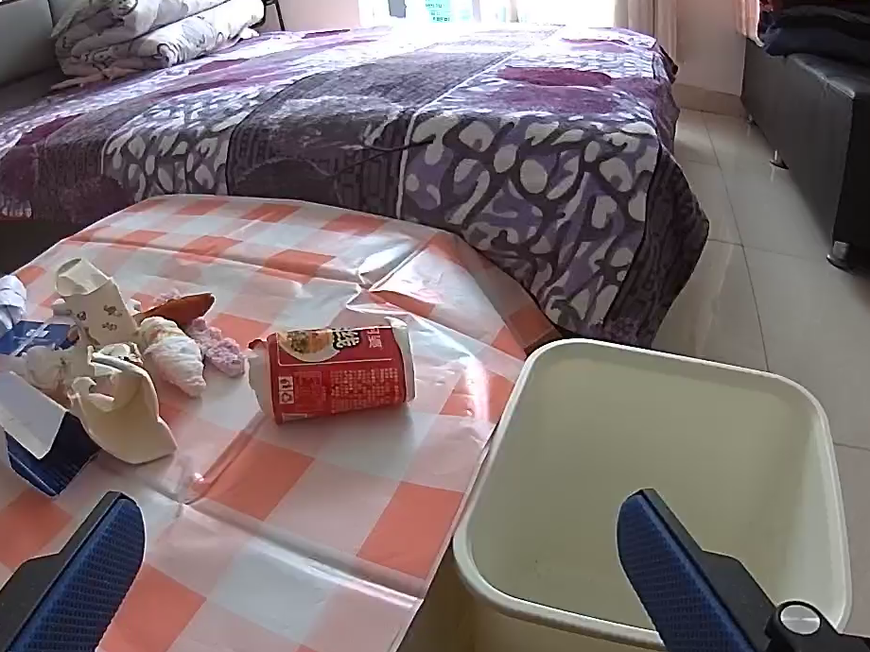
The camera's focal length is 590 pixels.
How wide does the hand have to open to take the red noodle cup at (307, 374)?
Answer:
5.2 cm
real length of the red noodle cup at (307, 374)?
Answer:
10.1 cm
whats closer to the camera the red noodle cup at (307, 374) or the purple cover at (517, 140)
Answer:
The red noodle cup
